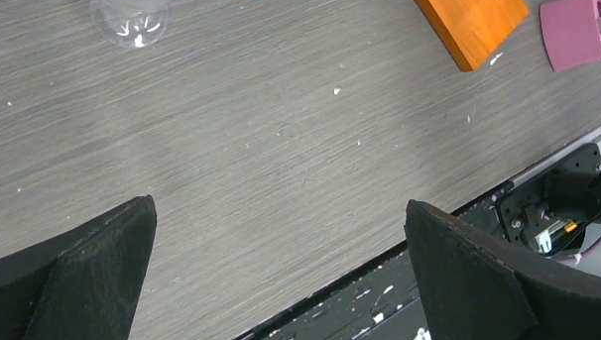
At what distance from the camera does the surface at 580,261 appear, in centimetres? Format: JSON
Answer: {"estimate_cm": 62.5}
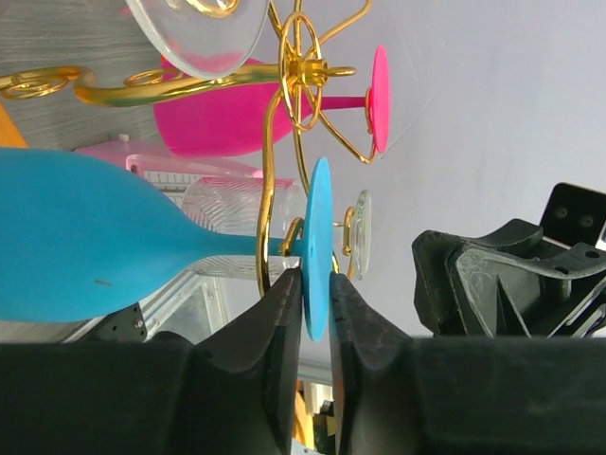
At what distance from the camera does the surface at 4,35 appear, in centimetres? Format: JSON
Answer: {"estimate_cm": 38.0}
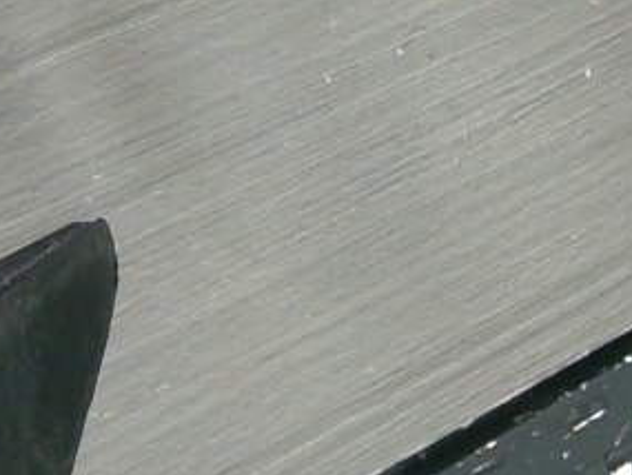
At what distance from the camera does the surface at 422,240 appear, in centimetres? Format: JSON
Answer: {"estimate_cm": 43.0}
